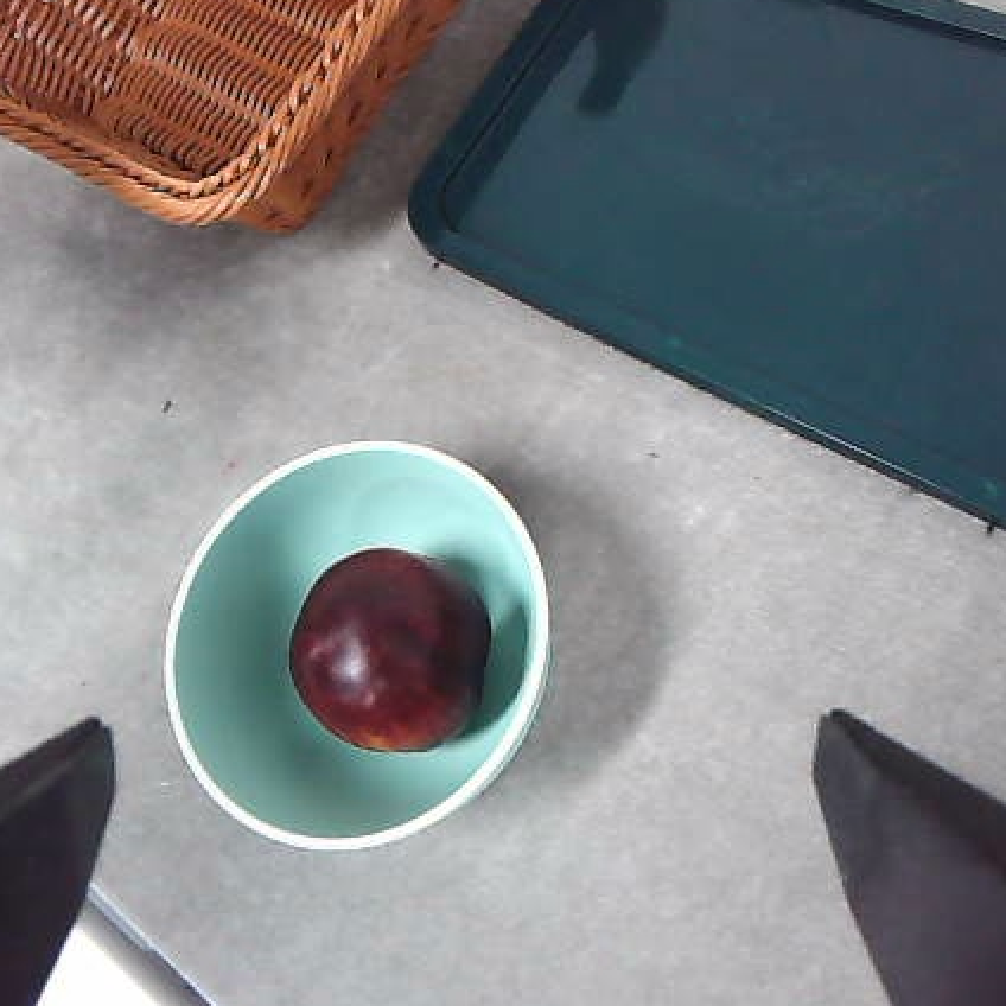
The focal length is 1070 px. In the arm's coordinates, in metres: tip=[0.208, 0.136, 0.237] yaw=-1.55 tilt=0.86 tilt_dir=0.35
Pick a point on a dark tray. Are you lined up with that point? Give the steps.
Dark tray: pixel (826, 202)
Where the gripper would land, going straight down: (723, 895)
Error right in the image: about 0.056 m
Error up in the image: about 0.221 m
Image right, in the arm's axes = (cos(yaw), sin(yaw)) = (cos(-1.55), sin(-1.55)) = (0.021, -1.000)
Image up, in the arm's axes = (-sin(yaw), cos(yaw)) = (1.000, 0.021)
Move = error right * image right + error up * image up = 0.056 * (0.021, -1.000) + 0.221 * (1.000, 0.021) = (0.222, -0.051) m
Target = tip + move = (0.208, 0.136) + (0.222, -0.051) = (0.430, 0.085) m
Distance to move = sqrt(0.222^2 + (-0.051)^2) = 0.228 m
Lined up (within 0.02 m)? 0.228 >= 0.02, so no
